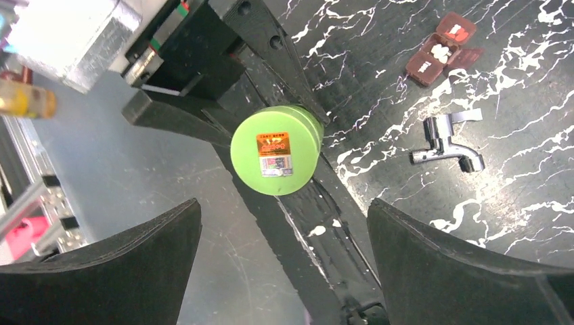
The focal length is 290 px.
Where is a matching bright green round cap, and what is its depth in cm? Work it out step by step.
Position in the image: (279, 120)
Opposite edges: (233, 138), (317, 159)
Size in the image = √((317 - 233)² + (159 - 138)²) = 87 px
Actual size ≈ 4.8 cm
Depth = focal length · actual size / size in the image = 290 · 4.8 / 87 = 16.0 cm
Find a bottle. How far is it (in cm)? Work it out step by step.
Position in the image: (26, 101)
Opposite edges: (24, 117), (29, 84)
Size in the image = √((29 - 24)² + (117 - 84)²) = 33 px
Actual size ≈ 7.0 cm
Depth = focal length · actual size / size in the image = 290 · 7.0 / 33 = 61.5 cm
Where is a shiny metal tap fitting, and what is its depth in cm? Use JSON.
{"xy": [439, 132], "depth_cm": 36.6}
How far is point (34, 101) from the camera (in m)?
0.63
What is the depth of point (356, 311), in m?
0.43
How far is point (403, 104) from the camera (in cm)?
40.3
